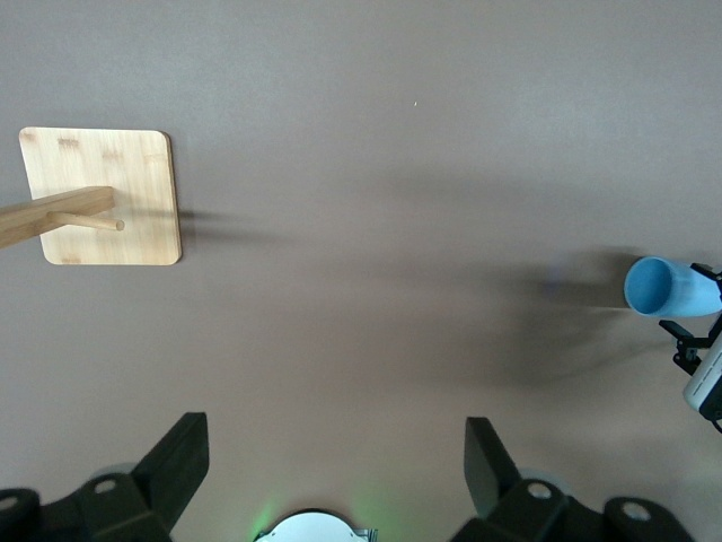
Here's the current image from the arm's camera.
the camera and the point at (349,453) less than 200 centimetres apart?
yes
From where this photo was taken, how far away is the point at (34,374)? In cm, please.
58.9 centimetres
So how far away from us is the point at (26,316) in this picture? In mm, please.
563 millimetres
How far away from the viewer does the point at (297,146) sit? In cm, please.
52.3 centimetres
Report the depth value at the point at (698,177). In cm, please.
57.4 centimetres
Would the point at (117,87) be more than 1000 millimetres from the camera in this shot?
no
